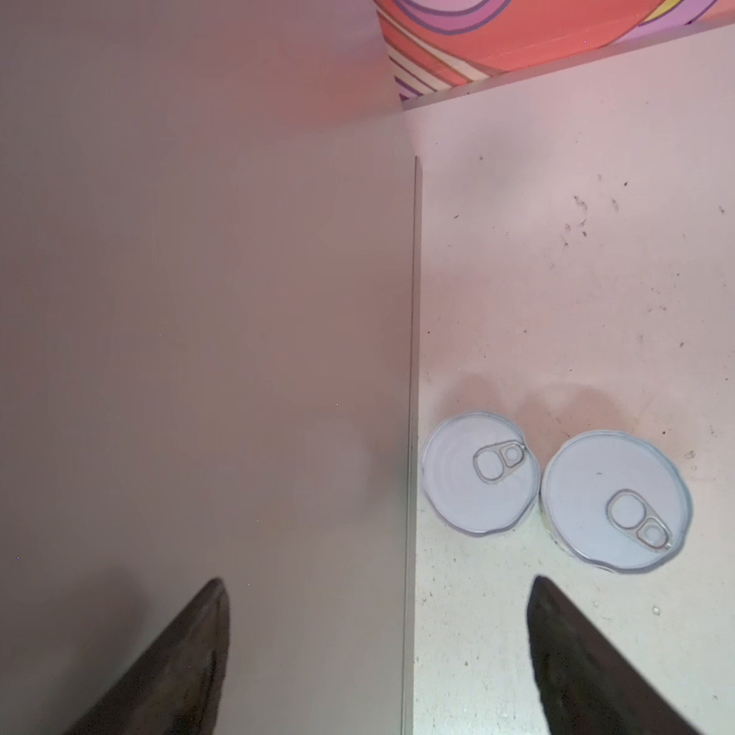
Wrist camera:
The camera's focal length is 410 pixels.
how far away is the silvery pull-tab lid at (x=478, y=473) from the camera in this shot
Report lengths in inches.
10.3in
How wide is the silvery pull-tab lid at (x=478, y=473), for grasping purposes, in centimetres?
6.9cm
